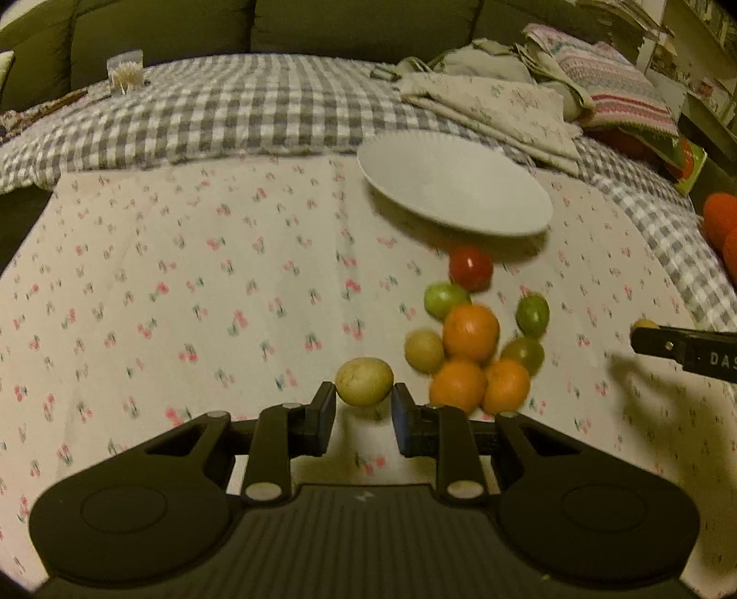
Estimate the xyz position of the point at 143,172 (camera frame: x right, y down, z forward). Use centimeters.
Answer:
(-27.5, -17.1, 33.7)

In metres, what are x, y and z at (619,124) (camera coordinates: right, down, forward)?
(0.509, -0.370, 0.465)

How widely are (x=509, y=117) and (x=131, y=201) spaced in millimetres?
571

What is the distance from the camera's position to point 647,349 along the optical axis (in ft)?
0.537

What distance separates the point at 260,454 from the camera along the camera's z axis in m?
0.074

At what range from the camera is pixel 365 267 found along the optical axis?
10.70 inches

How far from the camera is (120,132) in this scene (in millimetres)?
314

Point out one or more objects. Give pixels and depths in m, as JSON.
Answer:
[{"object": "red tomato", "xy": [470, 267], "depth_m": 0.257}, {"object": "cherry-print cloth", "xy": [184, 300], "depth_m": 0.231}, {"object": "empty white plate", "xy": [454, 184], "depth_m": 0.372}, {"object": "grey checked blanket", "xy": [207, 111], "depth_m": 0.343}, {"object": "yellowish round fruit", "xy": [364, 381], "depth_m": 0.144}]

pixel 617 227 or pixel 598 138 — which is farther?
pixel 598 138

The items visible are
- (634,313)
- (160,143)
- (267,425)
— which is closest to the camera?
(267,425)

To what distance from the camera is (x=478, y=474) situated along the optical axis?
66 mm

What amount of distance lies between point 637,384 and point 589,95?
1.917 ft

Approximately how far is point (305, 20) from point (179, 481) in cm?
93.5

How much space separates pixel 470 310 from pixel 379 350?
0.211 feet

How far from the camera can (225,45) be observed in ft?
2.026

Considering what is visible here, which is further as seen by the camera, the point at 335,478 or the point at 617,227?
the point at 617,227

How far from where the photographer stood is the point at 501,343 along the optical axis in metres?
0.240

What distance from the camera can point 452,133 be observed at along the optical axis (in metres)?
0.409
